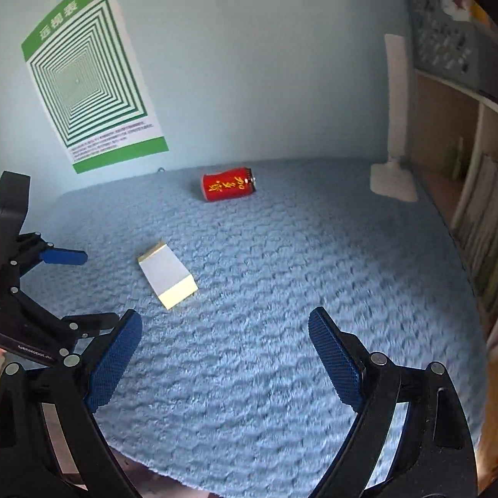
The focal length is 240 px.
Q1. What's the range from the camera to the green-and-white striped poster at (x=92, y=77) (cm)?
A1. Roughly 49.4 cm

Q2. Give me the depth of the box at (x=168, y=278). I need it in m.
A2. Roughly 0.347 m

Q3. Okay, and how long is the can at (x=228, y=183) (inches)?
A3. Roughly 4.4 in

